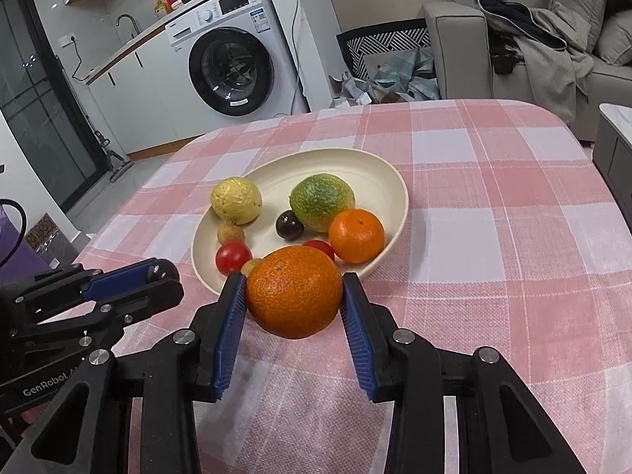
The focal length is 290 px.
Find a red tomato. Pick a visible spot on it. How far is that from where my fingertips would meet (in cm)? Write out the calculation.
Where the fingertips would meet: at (295, 291), depth ≈ 12.9 cm
Red tomato: at (232, 256), depth ≈ 22.7 cm
Ahead = object depth − fingertip depth = 22.7 − 12.9 = 9.8 cm
Right of the fingertips ≈ -4.9 cm
Down from the fingertips ≈ -0.1 cm
Straight-line distance = √(ahead² + right² + down²) = √(9.8² + (-4.9)² + (-0.1)²) = 11.0 cm
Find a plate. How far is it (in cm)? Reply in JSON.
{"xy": [377, 185], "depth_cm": 26.5}
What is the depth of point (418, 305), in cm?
17.2
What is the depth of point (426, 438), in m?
0.042
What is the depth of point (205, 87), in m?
1.379
